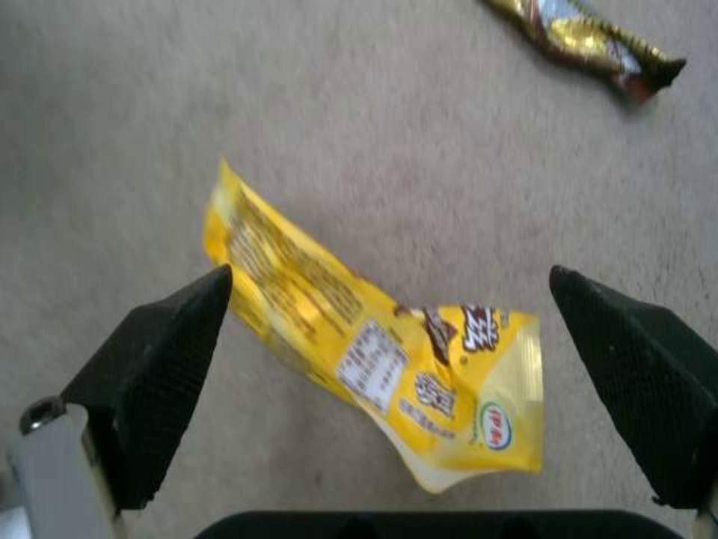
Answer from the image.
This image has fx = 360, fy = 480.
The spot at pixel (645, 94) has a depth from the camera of 25cm.
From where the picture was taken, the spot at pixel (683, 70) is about 26cm away.
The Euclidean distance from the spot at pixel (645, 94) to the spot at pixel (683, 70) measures 4cm.
